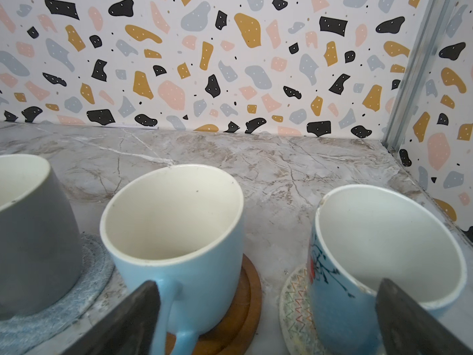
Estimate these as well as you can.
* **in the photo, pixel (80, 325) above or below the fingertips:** Below.
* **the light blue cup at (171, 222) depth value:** 18.2 cm.
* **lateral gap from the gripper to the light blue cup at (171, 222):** Left 7.6 cm.
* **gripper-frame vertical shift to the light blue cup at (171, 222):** Down 3.5 cm.
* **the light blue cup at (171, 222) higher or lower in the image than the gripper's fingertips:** Higher.
